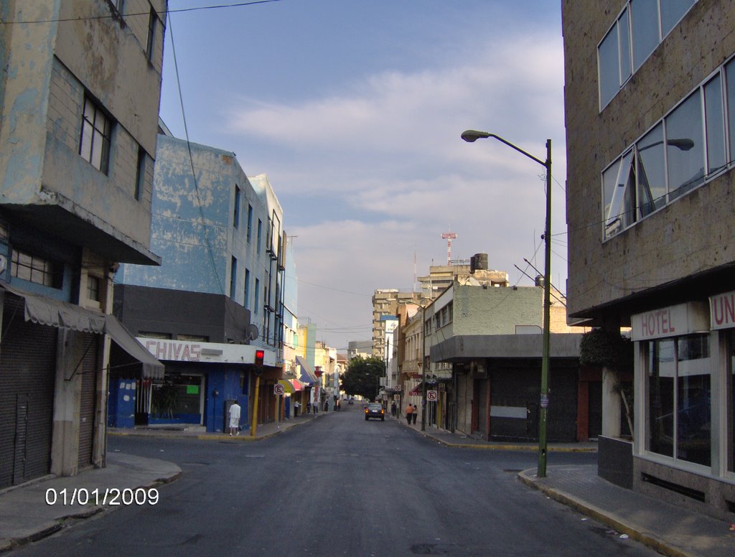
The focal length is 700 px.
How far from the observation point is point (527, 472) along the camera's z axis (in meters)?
18.2

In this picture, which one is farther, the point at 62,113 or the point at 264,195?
the point at 264,195

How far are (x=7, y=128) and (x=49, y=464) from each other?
6.86m

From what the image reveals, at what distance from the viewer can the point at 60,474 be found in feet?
46.7

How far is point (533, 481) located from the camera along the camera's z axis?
1614 centimetres

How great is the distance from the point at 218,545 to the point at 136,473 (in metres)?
7.59

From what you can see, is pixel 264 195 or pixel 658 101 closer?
pixel 658 101

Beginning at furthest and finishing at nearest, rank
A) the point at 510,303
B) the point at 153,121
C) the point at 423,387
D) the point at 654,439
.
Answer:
the point at 423,387 > the point at 510,303 > the point at 153,121 > the point at 654,439

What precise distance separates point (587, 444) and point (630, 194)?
20.2 meters

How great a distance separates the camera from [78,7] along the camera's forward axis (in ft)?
41.1

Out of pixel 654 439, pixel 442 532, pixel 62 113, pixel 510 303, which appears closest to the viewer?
pixel 442 532

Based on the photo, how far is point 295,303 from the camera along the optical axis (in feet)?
208

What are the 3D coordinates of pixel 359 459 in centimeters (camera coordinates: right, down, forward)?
(-24, 576, 2219)

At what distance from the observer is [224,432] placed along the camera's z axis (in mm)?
32906

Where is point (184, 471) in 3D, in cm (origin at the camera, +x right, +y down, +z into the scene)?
(-439, 463, 1662)

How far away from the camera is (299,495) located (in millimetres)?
13117

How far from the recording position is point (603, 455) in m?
16.6

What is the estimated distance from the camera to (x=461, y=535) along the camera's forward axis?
9.77 metres

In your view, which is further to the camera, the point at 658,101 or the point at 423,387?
the point at 423,387

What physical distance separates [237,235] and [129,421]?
34.9 feet

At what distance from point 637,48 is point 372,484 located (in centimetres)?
1062

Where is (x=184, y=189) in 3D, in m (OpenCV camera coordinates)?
(-8.76, -4.25, 33.34)

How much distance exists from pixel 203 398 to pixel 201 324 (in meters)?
3.60
